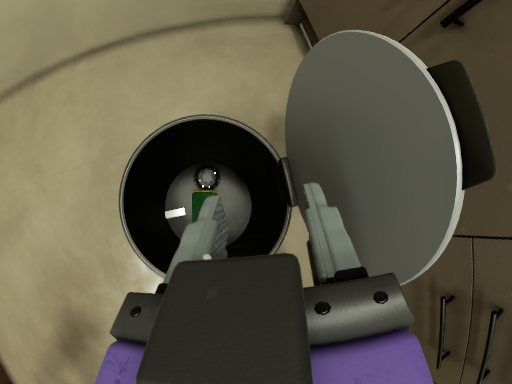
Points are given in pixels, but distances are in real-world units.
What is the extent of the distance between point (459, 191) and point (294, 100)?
0.708ft

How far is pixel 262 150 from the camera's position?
1.215 ft

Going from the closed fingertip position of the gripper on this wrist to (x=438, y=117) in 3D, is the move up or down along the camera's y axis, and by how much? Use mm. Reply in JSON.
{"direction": "up", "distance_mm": 54}

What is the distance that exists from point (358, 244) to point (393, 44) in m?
0.17

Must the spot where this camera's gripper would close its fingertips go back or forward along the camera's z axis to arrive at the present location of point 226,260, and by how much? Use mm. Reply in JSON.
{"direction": "back", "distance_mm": 102}

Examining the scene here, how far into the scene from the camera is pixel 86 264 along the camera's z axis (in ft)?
1.89

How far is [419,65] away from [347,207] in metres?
0.15

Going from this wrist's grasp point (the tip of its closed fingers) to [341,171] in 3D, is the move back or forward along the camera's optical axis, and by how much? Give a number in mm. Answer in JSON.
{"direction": "forward", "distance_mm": 63}

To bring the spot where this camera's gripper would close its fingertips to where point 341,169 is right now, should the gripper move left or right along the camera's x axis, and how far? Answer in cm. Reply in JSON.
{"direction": "right", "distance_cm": 7.6}

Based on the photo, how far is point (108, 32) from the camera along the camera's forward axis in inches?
22.50

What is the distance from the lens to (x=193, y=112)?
67.4 cm

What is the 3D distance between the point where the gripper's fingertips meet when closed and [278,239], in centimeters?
18.8

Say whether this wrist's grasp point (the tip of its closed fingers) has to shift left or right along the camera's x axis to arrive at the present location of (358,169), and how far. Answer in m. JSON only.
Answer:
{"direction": "right", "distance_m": 0.083}

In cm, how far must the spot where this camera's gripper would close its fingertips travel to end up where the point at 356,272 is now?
8.7

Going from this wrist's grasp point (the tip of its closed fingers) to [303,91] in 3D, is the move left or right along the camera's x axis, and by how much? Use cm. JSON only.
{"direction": "right", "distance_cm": 4.8}

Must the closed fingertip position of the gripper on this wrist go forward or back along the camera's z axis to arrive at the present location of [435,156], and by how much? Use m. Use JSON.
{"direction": "back", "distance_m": 0.040}

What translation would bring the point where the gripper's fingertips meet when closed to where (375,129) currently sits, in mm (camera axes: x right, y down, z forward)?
(86, -58, 7)

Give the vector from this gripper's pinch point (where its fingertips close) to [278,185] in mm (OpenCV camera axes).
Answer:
(29, -20, 210)

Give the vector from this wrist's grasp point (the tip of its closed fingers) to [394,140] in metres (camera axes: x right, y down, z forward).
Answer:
(0.093, -0.047, -0.009)

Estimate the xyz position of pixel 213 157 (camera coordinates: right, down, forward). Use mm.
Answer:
(-104, -84, 578)
